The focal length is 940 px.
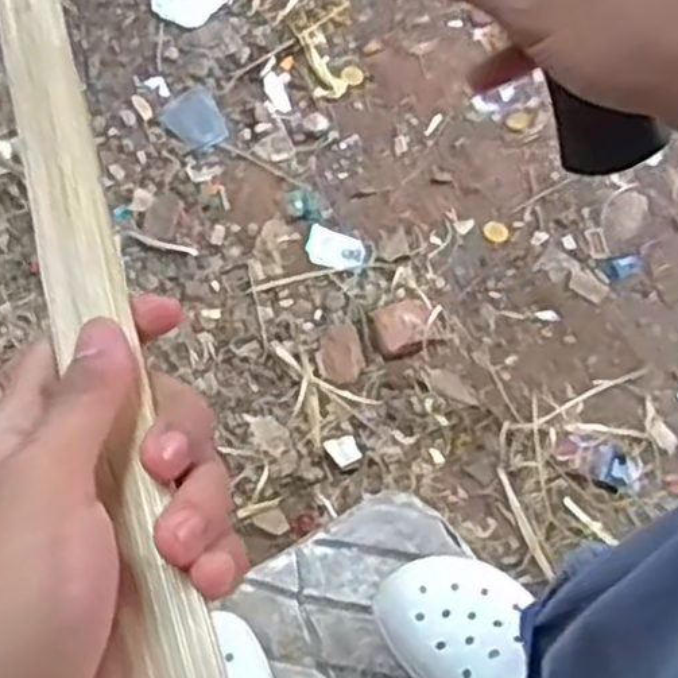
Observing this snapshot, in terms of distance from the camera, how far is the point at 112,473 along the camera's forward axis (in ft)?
0.784

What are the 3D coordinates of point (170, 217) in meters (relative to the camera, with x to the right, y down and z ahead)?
(-0.261, -0.186, 1.414)

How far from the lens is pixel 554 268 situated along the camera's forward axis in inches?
55.18

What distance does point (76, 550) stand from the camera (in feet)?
0.665

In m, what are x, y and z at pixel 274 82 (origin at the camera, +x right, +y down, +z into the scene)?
(-0.111, -0.421, 1.534)

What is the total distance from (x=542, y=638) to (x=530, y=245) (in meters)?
0.876

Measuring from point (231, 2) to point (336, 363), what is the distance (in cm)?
70.8

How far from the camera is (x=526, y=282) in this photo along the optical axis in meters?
1.393

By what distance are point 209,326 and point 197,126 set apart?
1.198ft

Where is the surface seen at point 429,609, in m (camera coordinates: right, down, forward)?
(0.064, 0.201, 0.711)

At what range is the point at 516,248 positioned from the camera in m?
1.421

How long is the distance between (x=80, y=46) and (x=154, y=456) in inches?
57.98

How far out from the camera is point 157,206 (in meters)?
1.422

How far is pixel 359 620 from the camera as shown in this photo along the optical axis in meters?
0.755

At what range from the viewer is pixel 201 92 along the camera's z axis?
1.525 metres

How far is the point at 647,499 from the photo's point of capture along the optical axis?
4.076 ft
